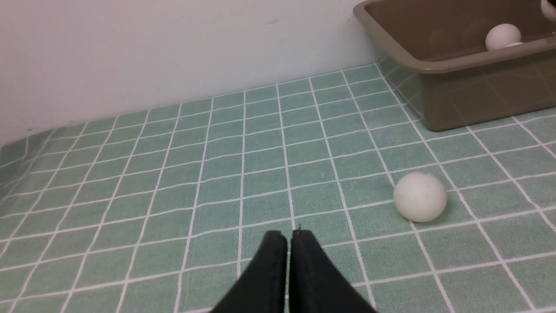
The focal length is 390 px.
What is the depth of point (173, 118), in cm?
52.8
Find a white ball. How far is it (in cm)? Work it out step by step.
Pixel: (419, 189)
Opposite edges: (402, 178), (439, 215)
Span in the image = √((439 - 402)² + (215 - 178)²) = 52 px
True span ≈ 3.9 cm
Depth = focal length · true span / span in the image = 390 · 3.9 / 52 = 29.2 cm
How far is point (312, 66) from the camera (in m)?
0.549
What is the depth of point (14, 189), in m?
0.457
